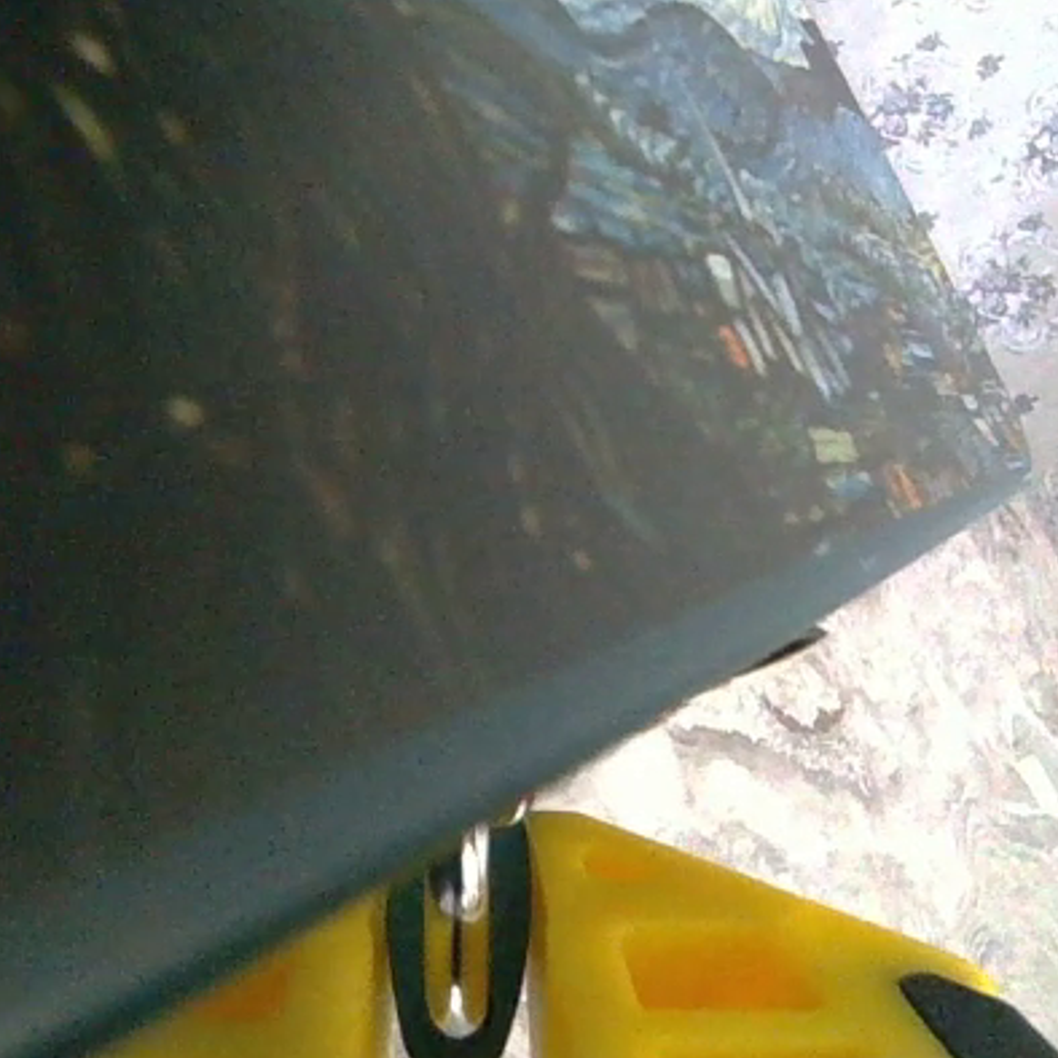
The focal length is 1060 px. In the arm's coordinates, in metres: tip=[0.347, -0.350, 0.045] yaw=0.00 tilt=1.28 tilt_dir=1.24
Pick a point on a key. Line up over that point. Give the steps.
Key: pixel (460, 976)
Where the gripper would land: (255, 933)
Error right in the image ≈ -0.004 m
Error up in the image ≈ -0.011 m
Image right, in the arm's axes = (cos(yaw), sin(yaw)) = (cos(0.00), sin(0.00)) = (1.000, 0.000)
Image up, in the arm's axes = (-sin(yaw), cos(yaw)) = (0.000, 1.000)
Move = error right × image right + error up × image up = -0.004 × (1.000, 0.000) + (-0.011) × (0.000, 1.000) = (-0.004, -0.011) m
Target = tip + move = (0.347, -0.350) + (-0.004, -0.011) = (0.343, -0.361) m
Distance to move = √((-0.004)² + (-0.011)²) = 0.012 m
Lined up to begin with (within 0.02 m)? 0.012 < 0.02, so yes
